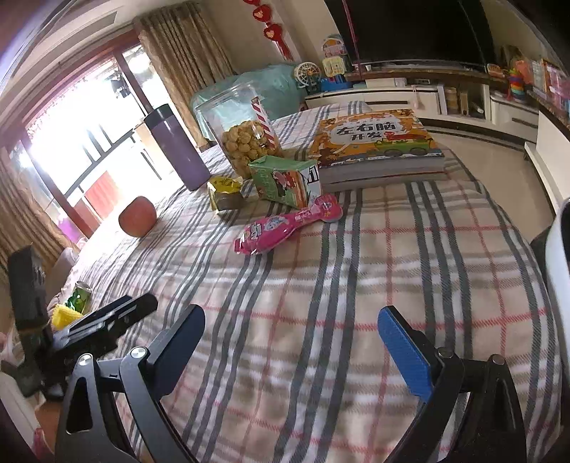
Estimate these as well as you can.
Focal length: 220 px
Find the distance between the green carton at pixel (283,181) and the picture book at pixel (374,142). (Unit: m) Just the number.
0.123
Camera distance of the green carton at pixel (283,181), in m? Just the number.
0.228
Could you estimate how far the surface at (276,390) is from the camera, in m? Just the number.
0.119
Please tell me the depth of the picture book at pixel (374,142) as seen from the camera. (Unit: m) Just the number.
0.231
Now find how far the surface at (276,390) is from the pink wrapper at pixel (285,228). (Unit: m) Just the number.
0.134
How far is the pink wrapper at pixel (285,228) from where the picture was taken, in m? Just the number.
0.197
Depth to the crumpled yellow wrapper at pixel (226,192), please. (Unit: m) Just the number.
0.260
